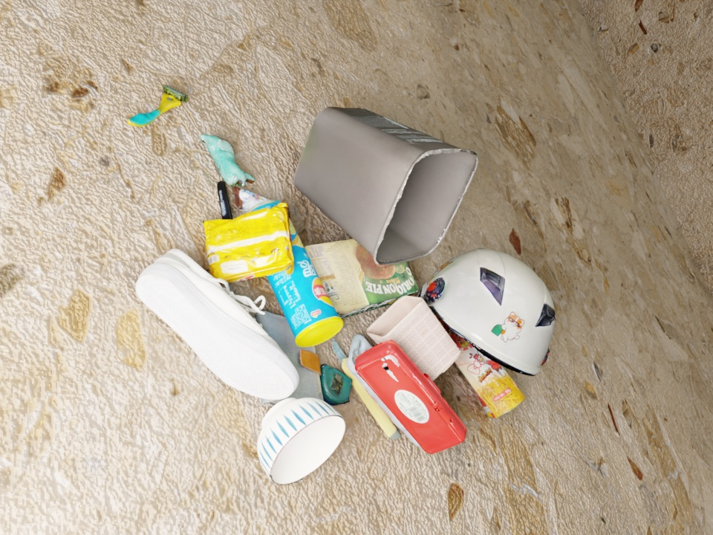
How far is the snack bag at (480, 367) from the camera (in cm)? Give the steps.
Edges: (447, 326), (507, 412)
Real size: about 19.1 cm
Apparent size = sqrt((507 - 447)^2 + (412 - 326)^2) = 105 px
Focal length: about 680 px
Distance = focal length * real size / apparent size = 680 * 19.1 / 105 = 123.7 cm
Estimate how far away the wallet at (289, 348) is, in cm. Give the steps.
Edges: (266, 311), (266, 405)
Real size: about 13.0 cm
Apparent size = 405 - 311 = 94 px
Distance = focal length * real size / apparent size = 680 * 13.0 / 94 = 94.0 cm
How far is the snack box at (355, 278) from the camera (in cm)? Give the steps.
Edges: (325, 290), (407, 263)
Real size: about 13.9 cm
Apparent size = sqrt((407 - 325)^2 + (290 - 263)^2) = 86 px
Distance = focal length * real size / apparent size = 680 * 13.9 / 86 = 109.9 cm
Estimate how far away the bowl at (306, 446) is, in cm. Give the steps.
Edges: (257, 440), (342, 440)
Real size: about 10.6 cm
Apparent size = 342 - 257 = 85 px
Distance = focal length * real size / apparent size = 680 * 10.6 / 85 = 84.8 cm
